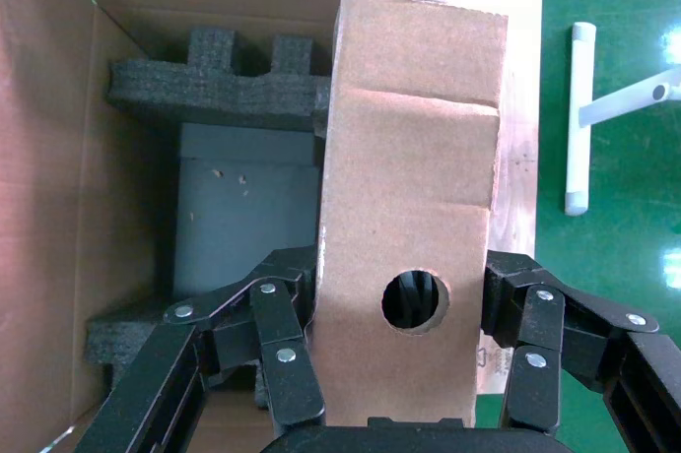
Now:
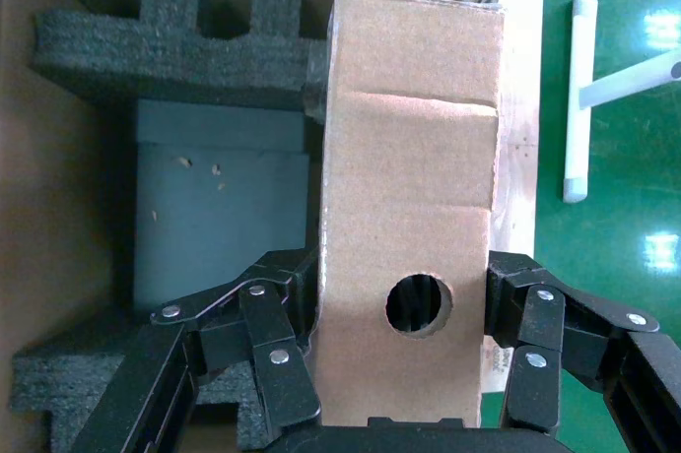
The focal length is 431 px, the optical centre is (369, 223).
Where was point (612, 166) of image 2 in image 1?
[613, 181]
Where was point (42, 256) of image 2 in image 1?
[107, 246]
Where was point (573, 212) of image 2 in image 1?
[574, 224]
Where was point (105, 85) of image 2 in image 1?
[159, 112]
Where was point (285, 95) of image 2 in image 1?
[298, 120]
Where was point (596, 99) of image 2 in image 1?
[595, 118]
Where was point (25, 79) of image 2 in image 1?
[101, 109]
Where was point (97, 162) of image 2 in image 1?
[147, 173]
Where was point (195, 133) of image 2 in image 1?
[226, 150]
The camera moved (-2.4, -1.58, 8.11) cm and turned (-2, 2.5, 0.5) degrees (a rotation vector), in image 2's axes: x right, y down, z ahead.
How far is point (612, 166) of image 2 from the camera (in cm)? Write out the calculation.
Match in image 1: (613, 181)
Lens distortion: small
With the camera's turn undone = (613, 181) rotated by (2, -2.5, -0.5) degrees = (589, 165)
Shift in x = 589 - 612 = -23 px
Pixels from centre = 589 - 369 = 220 px
Depth = (focal length × move right - pixels from centre × move ahead) / shift = (431 × (-2.4) - 220 × 8.11) / (-23) = (-1034.4 - 1784.2) / (-23) = -2818.6 / (-23) = 122.5 cm
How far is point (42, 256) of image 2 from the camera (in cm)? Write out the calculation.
Match in image 1: (107, 246)
Lens distortion: small
With the camera's turn undone = (107, 246) rotated by (2, -2.5, -0.5) degrees = (81, 234)
Shift in x = 81 - 42 = 39 px
Pixels from centre = 81 - 369 = -288 px
Depth = (focal length × move right - pixels from centre × move ahead) / shift = (431 × (-2.4) - (-288) × 8.11) / 39 = (-1034.4 - (-2335.68)) / 39 = 1301.28 / 39 = 33.4 cm
